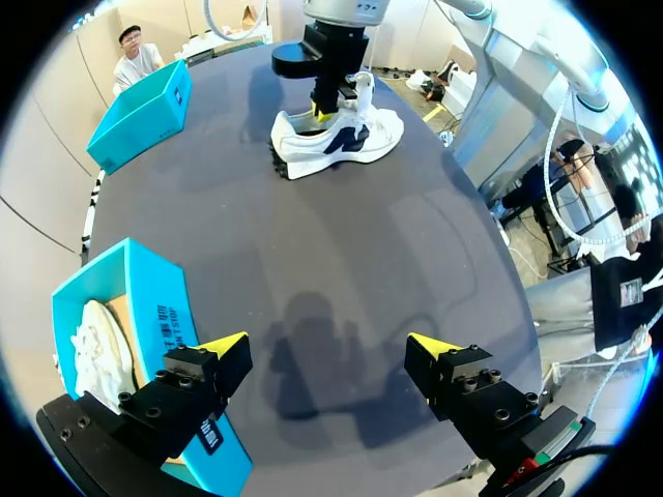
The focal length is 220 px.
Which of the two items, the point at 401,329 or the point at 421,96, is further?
the point at 421,96

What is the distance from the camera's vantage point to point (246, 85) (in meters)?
0.511

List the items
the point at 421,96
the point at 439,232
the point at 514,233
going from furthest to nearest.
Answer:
1. the point at 421,96
2. the point at 514,233
3. the point at 439,232

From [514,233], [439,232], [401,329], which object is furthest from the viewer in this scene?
[514,233]

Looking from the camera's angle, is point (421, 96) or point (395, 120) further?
point (421, 96)

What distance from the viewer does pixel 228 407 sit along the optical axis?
0.254 meters

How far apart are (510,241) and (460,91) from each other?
161.7 centimetres

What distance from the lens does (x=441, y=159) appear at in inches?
17.47

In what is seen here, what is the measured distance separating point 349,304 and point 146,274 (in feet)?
0.964

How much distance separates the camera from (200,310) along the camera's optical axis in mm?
301

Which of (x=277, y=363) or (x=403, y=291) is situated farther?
(x=403, y=291)

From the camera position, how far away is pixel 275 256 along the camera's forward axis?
340 mm

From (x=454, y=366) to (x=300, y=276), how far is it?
0.286 meters

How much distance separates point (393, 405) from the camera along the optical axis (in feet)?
0.901

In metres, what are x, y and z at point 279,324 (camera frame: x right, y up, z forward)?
(-0.074, -0.105, 0.307)

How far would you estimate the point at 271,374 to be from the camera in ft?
0.921

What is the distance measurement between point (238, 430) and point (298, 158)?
1.541 feet

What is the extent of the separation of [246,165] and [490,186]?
0.905 meters

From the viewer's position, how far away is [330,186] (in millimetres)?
390

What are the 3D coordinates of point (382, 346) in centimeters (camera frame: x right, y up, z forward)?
(8.1, -14.1, 30.6)

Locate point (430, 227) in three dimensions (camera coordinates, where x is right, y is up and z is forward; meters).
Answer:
(0.190, 0.049, 0.379)

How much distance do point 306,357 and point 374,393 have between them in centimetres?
12.1

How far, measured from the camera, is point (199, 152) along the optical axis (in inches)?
15.93
